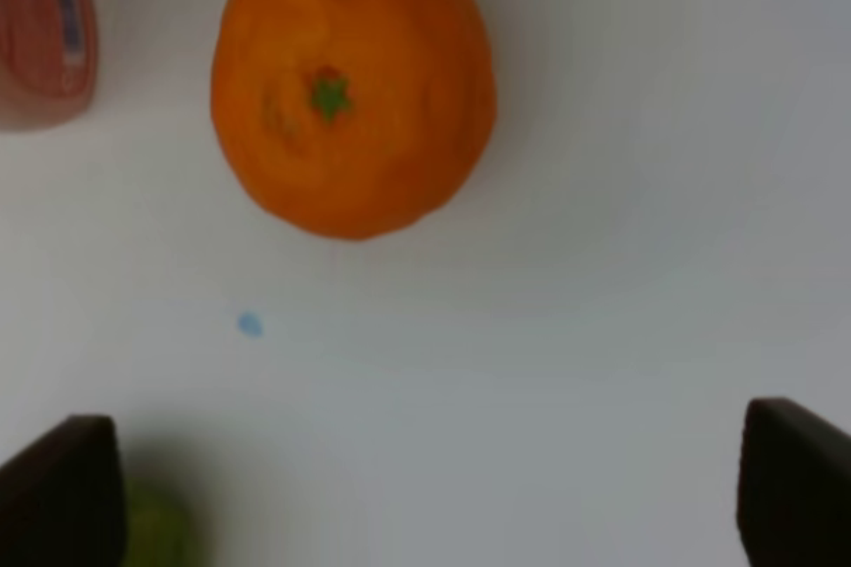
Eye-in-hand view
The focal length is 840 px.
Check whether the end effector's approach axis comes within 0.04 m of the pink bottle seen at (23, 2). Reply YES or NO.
NO
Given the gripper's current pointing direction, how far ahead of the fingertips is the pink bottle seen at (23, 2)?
119 mm more.
